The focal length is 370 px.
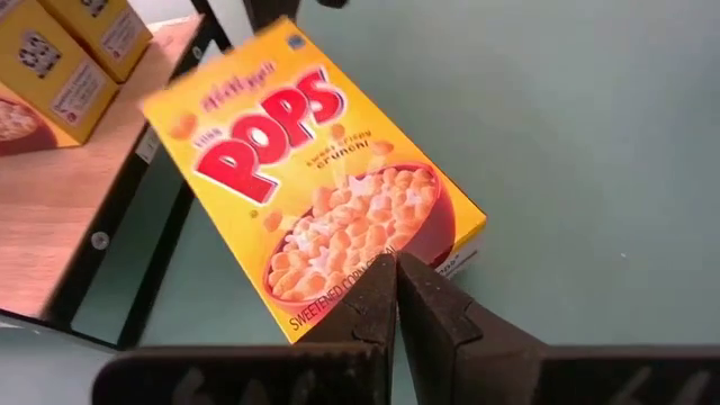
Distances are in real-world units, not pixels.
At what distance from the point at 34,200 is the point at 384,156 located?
0.159 m

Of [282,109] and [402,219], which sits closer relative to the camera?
[402,219]

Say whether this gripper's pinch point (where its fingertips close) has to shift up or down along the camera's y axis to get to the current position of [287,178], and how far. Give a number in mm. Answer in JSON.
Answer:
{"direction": "up", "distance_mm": 28}

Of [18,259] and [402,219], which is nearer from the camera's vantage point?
[402,219]

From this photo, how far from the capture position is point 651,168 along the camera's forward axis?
0.503 ft

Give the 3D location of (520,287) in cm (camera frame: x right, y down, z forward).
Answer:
(5.9, 3.1, 13.6)

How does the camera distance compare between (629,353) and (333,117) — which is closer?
(629,353)

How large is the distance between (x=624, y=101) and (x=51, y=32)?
27.7cm

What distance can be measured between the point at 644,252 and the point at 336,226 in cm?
11.5

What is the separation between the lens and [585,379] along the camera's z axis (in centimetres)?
3.6

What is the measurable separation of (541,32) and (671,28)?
66mm

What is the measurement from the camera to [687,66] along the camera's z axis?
18.2 cm

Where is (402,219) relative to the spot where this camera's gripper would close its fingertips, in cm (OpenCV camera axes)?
(0.2, -1.5, 0.4)

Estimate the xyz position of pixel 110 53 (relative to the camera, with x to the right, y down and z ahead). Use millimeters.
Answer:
(-136, -82, 194)

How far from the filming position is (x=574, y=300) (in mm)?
129

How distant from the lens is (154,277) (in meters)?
0.177

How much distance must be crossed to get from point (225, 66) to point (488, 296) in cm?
13.9

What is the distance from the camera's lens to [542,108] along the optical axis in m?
0.186

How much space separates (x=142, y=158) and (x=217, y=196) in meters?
0.076

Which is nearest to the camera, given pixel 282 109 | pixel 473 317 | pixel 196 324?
pixel 473 317

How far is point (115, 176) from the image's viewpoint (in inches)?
6.33

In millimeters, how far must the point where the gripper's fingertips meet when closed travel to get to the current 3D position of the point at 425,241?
12

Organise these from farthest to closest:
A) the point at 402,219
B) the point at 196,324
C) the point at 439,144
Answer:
the point at 439,144 > the point at 196,324 > the point at 402,219

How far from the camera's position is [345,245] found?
112mm

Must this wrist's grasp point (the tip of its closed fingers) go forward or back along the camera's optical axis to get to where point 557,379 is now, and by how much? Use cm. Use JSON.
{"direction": "back", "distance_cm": 7.4}

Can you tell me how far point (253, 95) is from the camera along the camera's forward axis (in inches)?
5.55

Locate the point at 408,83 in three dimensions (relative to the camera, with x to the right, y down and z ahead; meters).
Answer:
(0.027, -0.073, 0.218)
